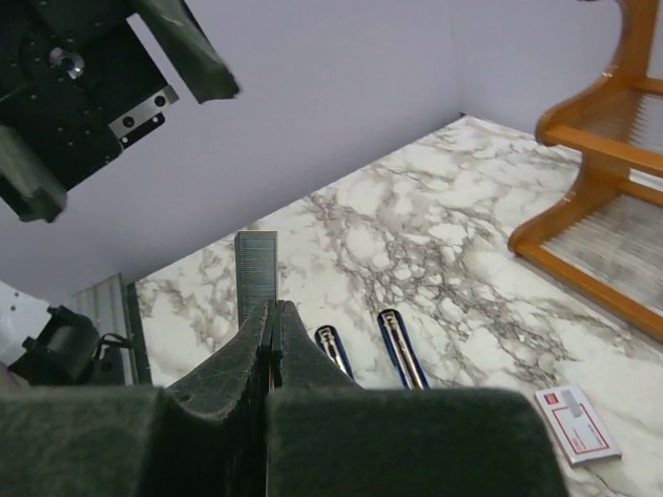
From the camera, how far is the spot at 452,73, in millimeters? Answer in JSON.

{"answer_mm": 911}

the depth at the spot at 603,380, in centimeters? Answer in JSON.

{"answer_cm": 44.2}

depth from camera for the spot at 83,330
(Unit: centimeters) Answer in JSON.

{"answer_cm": 50.7}

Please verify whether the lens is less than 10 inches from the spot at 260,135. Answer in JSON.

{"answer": false}

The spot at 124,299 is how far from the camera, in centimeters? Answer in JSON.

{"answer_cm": 74.2}

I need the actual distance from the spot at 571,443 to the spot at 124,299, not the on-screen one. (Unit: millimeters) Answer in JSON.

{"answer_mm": 654}

